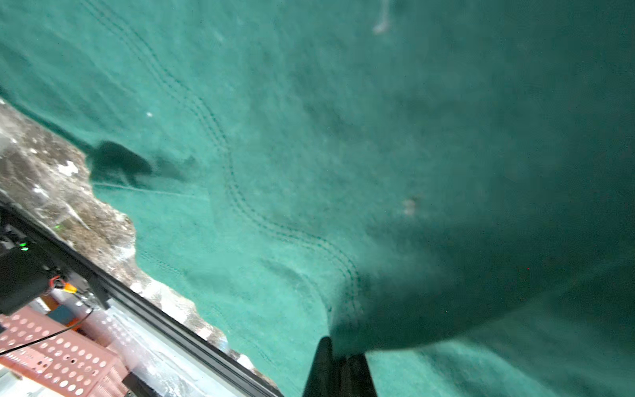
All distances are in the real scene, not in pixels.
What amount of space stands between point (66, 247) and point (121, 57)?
344 mm

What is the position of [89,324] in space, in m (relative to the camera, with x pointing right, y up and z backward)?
(-0.438, -0.227, -0.557)

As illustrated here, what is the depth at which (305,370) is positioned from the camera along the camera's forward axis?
164mm

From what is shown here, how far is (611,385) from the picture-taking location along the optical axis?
7.0 centimetres

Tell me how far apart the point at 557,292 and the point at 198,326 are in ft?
0.832

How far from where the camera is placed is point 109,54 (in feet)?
0.299

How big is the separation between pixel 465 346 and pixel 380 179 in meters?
0.065

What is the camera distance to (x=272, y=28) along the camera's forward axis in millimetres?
60

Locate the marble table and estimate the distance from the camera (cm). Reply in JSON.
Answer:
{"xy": [41, 179], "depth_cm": 23.5}

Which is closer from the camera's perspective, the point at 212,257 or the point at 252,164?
the point at 252,164

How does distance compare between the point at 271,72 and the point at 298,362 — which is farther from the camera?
the point at 298,362

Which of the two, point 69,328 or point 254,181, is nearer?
point 254,181

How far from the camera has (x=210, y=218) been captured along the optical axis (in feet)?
0.392

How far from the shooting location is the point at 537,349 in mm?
75

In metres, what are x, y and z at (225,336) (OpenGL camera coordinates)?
(-0.073, -0.102, -0.222)

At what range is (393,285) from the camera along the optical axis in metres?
0.090

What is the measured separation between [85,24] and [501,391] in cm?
18.2

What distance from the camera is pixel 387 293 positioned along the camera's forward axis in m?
0.093
